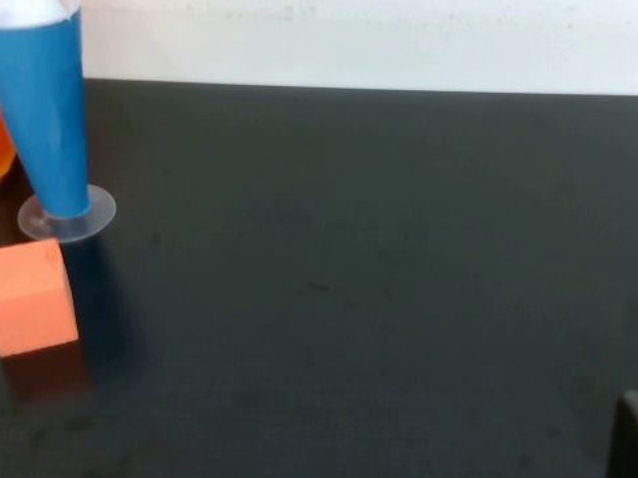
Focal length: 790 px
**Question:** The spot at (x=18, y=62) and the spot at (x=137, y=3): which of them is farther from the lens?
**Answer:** The spot at (x=137, y=3).

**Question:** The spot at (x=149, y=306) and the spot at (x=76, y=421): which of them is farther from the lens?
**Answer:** The spot at (x=149, y=306).

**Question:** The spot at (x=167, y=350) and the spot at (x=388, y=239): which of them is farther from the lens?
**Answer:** The spot at (x=388, y=239).

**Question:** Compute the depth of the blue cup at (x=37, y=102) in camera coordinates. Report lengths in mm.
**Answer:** 406mm.

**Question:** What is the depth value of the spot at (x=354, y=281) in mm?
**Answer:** 432mm.

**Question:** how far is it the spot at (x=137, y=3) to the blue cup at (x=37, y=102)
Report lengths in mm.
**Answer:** 198mm.

